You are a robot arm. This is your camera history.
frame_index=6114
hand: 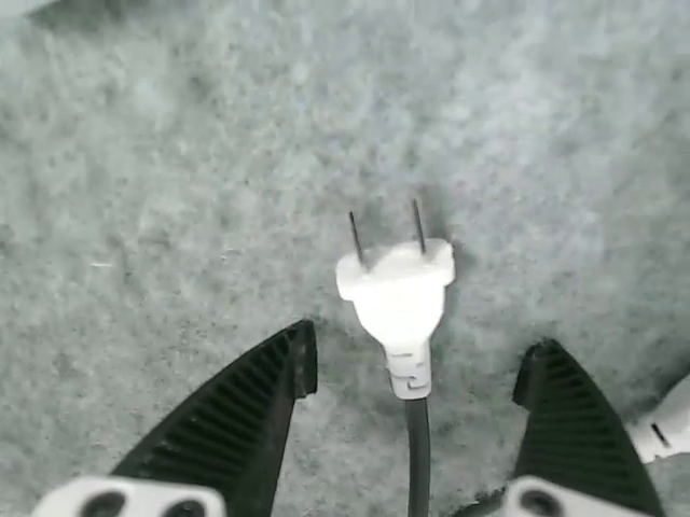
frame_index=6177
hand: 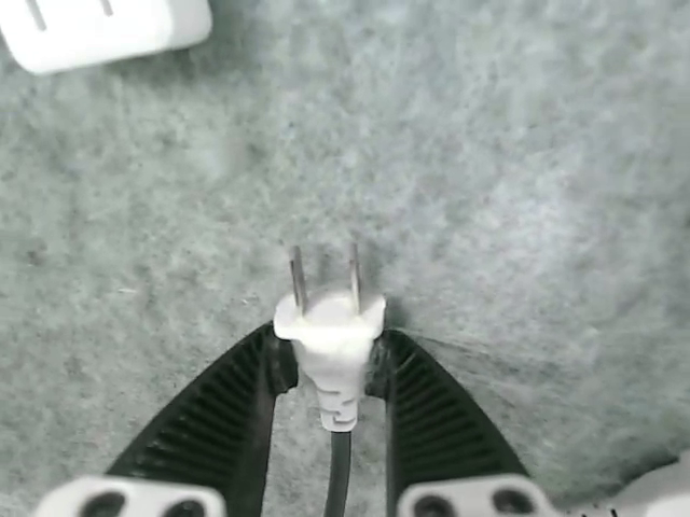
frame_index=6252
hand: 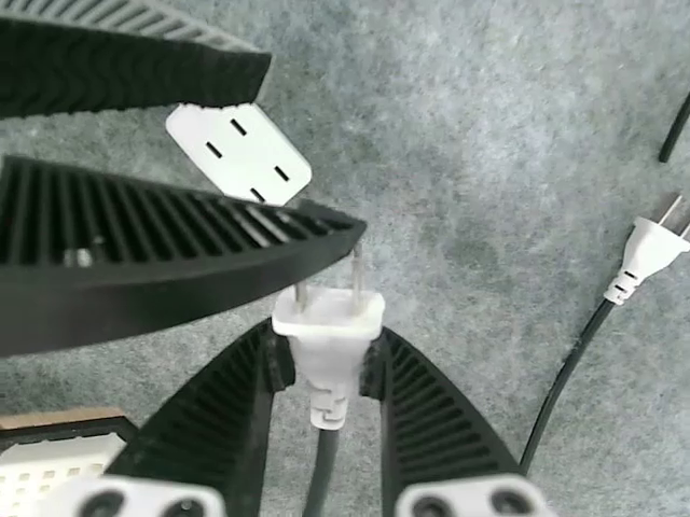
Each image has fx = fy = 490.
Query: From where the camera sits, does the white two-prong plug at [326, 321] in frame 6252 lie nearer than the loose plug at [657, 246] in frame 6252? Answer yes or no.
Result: Yes
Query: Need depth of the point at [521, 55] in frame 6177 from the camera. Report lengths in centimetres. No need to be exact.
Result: 10 centimetres
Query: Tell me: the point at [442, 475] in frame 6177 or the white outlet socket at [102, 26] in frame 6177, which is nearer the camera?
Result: The point at [442, 475] in frame 6177
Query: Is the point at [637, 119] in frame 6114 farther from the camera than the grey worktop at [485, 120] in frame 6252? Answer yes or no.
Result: No
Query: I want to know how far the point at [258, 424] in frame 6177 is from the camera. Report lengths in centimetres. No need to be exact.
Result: 10 centimetres
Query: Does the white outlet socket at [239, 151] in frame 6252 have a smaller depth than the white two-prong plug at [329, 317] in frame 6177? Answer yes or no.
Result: No
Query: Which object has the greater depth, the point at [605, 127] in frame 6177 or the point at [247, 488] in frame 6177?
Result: The point at [605, 127] in frame 6177
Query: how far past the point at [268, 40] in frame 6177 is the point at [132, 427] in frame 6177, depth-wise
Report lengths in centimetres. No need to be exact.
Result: 7 centimetres
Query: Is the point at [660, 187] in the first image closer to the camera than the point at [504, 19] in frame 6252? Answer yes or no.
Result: Yes
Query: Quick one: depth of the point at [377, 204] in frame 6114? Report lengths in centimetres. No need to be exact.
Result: 12 centimetres
